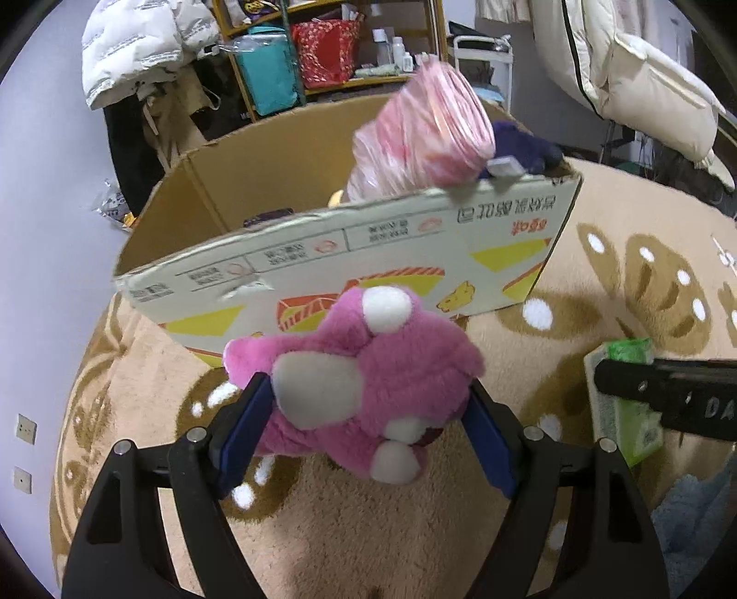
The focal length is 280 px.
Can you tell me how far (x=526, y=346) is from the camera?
0.17 metres

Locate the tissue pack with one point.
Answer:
(631,427)

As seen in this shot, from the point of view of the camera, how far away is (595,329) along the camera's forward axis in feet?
0.55

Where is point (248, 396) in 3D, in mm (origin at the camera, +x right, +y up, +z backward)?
(-40, -32, -88)

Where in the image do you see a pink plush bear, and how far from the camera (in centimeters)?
(364, 383), 9.5 centimeters

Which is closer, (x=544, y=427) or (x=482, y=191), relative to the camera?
(x=482, y=191)

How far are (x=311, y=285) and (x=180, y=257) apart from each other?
0.200ft

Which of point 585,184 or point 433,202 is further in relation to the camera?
point 585,184

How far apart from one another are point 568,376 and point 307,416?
170 millimetres

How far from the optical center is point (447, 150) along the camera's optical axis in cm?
8.0

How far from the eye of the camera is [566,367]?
0.518ft

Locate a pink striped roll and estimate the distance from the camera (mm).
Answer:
(423, 132), 84 mm

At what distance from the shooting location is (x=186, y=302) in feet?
0.40

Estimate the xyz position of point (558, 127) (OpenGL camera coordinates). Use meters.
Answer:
(0.930, 0.828, -0.931)

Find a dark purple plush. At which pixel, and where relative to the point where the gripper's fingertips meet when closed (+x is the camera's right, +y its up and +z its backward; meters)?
(524, 148), offset (0.071, 0.102, 0.033)

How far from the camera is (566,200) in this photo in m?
0.11

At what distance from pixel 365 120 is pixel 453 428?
0.757 feet

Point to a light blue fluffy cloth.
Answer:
(690,520)

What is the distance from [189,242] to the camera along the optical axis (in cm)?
18.7

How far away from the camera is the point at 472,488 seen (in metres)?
0.13

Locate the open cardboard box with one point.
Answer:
[257,184]

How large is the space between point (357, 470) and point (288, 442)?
32mm

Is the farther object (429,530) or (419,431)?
(429,530)
